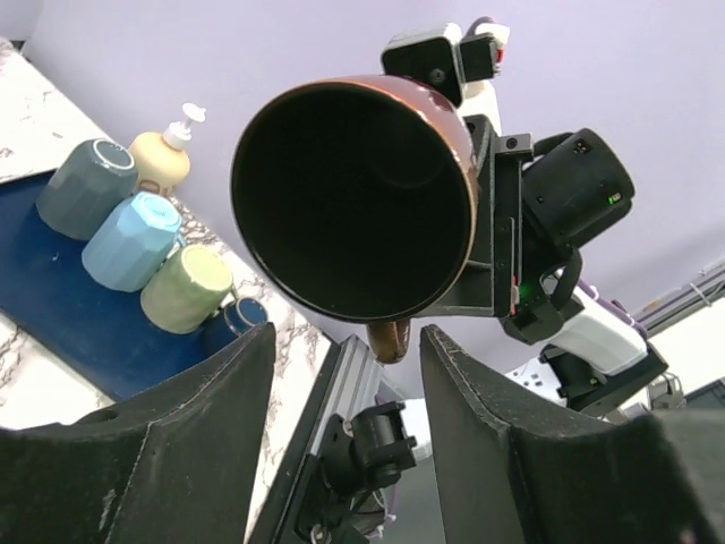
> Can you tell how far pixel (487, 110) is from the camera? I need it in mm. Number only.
260
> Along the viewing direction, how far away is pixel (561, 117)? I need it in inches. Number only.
24.9
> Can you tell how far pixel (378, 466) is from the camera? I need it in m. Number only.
0.529
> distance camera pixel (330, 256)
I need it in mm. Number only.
148
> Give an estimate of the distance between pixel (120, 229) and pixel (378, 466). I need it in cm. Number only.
40.9
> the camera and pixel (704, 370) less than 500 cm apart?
Yes
